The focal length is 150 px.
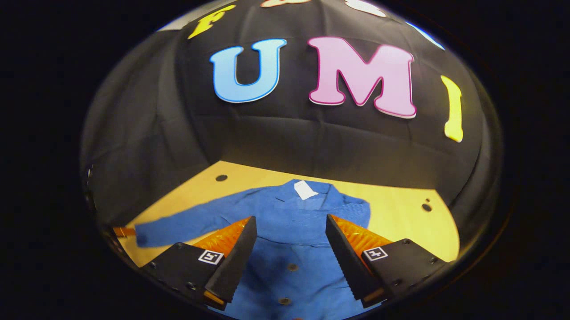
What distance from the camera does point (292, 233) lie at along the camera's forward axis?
0.299m

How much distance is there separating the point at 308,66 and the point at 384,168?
47.6cm

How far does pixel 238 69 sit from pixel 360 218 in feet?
2.244

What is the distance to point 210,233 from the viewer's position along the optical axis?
28.2 centimetres

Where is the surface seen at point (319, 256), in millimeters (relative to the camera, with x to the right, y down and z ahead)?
(68, 219, 230)

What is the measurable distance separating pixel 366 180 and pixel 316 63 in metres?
0.509

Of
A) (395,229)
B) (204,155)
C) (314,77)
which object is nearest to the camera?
(395,229)

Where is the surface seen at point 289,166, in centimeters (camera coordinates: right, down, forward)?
(1.1, 1.5, 57.6)

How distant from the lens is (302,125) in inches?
18.00

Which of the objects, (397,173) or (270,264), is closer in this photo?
(270,264)

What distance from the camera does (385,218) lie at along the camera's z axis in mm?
318

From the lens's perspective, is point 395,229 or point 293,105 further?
point 293,105

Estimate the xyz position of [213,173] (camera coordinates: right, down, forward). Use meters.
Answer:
(-0.330, 0.049, 0.584)

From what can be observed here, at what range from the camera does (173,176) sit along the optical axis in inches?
25.96

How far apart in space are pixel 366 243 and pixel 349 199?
1.189 ft

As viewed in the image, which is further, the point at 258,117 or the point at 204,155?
the point at 204,155

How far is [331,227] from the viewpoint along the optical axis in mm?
124

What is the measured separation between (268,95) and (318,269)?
1.848 feet

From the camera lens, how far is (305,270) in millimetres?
204

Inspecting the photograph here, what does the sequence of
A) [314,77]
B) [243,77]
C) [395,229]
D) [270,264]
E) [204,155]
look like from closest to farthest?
[270,264], [395,229], [314,77], [243,77], [204,155]

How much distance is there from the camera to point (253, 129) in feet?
1.719

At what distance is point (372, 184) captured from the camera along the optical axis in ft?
1.613

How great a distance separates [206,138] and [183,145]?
0.175 meters
